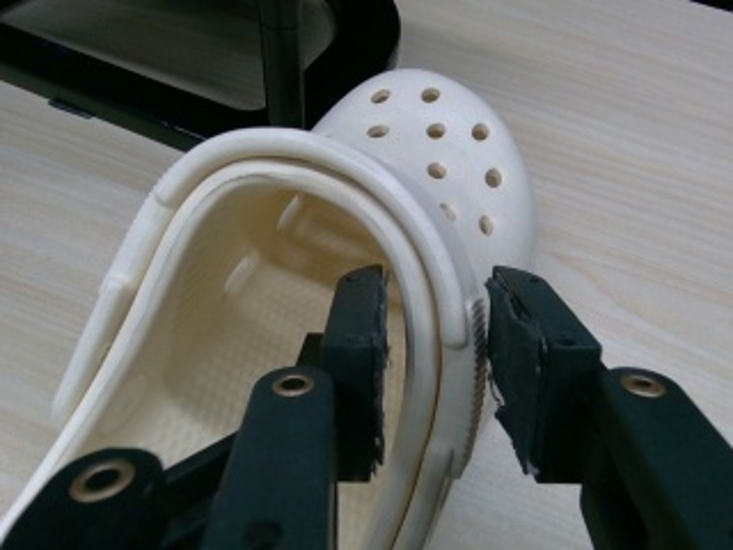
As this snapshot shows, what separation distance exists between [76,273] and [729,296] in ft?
0.951

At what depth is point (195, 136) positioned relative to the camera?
24.4 centimetres

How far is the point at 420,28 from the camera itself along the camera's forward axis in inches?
13.53

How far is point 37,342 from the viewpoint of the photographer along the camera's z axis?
18.8 centimetres

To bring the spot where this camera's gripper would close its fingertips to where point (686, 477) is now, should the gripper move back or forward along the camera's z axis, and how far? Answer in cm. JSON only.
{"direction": "back", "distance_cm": 6.0}

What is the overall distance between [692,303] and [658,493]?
0.209 m

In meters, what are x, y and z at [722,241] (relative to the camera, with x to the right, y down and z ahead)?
(0.184, -0.017, 0.246)

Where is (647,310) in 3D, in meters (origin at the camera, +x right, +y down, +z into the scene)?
(0.127, 0.016, 0.217)

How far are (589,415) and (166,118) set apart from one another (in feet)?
0.790

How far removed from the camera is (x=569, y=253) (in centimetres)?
23.4

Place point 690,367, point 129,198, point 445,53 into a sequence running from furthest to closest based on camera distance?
point 445,53, point 129,198, point 690,367

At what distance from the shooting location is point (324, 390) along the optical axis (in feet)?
0.227

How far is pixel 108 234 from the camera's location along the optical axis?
21.9 centimetres

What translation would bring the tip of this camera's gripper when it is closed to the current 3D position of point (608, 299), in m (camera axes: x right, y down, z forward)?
(0.094, 0.004, 0.107)

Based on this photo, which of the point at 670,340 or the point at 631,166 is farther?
the point at 631,166

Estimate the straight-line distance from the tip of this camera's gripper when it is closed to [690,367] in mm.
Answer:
155

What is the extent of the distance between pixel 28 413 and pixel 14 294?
5.2 centimetres

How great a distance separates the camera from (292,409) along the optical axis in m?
0.065

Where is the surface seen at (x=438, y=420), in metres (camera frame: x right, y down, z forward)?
(0.014, 0.029, 0.097)

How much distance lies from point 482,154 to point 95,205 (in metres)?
0.173

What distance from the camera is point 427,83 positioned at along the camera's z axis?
0.584 ft

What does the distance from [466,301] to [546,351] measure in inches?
0.94

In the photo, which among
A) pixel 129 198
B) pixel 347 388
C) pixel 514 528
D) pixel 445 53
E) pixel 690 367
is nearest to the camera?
pixel 347 388

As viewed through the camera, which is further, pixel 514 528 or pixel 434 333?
pixel 514 528

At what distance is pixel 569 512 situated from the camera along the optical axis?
0.165 metres

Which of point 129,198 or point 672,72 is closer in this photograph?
point 129,198

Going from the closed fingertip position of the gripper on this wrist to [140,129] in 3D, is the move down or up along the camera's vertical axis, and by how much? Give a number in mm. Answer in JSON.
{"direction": "up", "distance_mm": 79}
